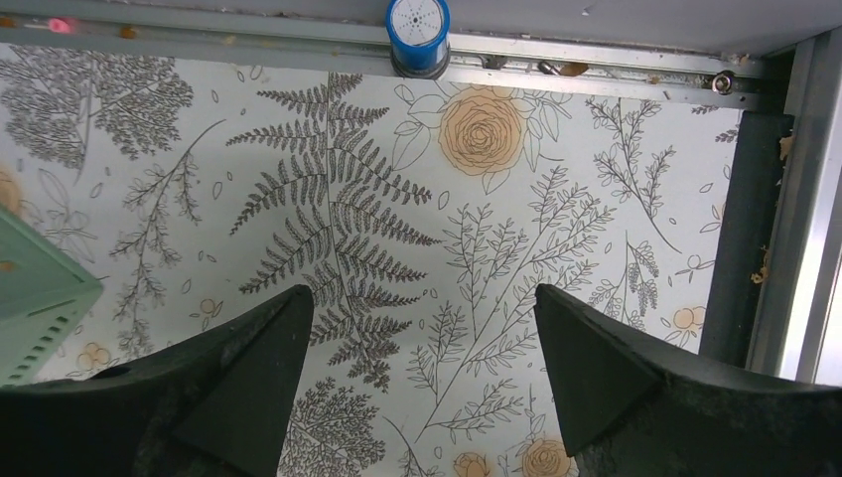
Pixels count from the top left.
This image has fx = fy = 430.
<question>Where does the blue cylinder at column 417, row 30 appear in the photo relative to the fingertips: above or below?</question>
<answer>above</answer>
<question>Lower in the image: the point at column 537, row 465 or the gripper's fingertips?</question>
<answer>the point at column 537, row 465</answer>
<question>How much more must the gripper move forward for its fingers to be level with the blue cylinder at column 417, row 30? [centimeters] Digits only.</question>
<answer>10</answer>
